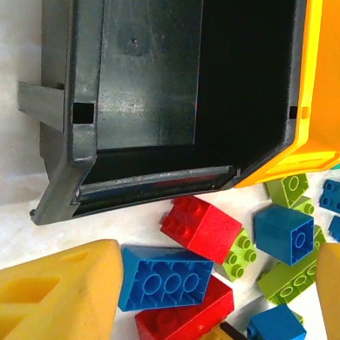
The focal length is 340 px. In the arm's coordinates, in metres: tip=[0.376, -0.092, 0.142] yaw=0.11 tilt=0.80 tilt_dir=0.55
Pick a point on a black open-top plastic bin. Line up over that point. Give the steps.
Black open-top plastic bin: pixel (154, 52)
Going straight down, the gripper lands at: (97, 191)
Gap right in the image ≈ 0.057 m
Gap up in the image ≈ 0.065 m
Image right, in the arm's axes = (cos(yaw), sin(yaw)) = (cos(0.11), sin(0.11)) = (0.994, 0.110)
Image up, in the arm's axes = (-sin(yaw), cos(yaw)) = (-0.110, 0.994)
Move = gap right × image right + gap up × image up = 0.057 × (0.994, 0.110) + 0.065 × (-0.110, 0.994) = (0.050, 0.071) m
Goal = tip + move = (0.376, -0.092) + (0.050, 0.071) = (0.426, -0.021) m
Distance to move = √(0.050² + 0.071²) = 0.087 m
Lined up to begin with (within 0.02 m)? 0.087 ≥ 0.02, so no
